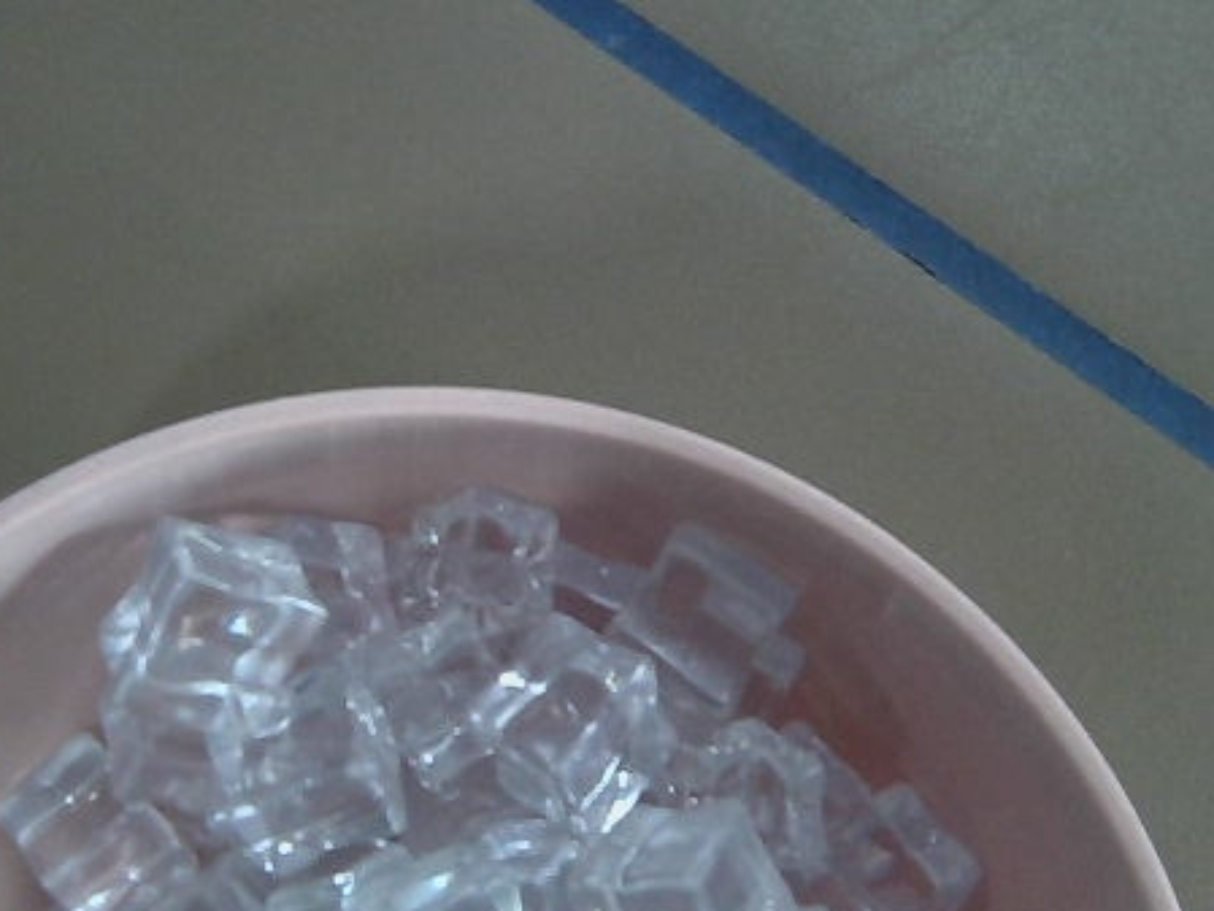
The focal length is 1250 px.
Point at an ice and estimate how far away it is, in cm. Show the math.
Pixel: (101, 855)
Edge pixels: (35, 772), (147, 904)
Size in pixels = √((147 − 35)² + (904 − 772)²) = 173 px
Actual size ≈ 3.0 cm
Depth = focal length × actual size / size in pixels = 1250 × 3.0 / 173 = 21.7 cm
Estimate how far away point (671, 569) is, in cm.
19.5
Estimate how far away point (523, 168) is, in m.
0.256
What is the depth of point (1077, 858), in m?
0.168
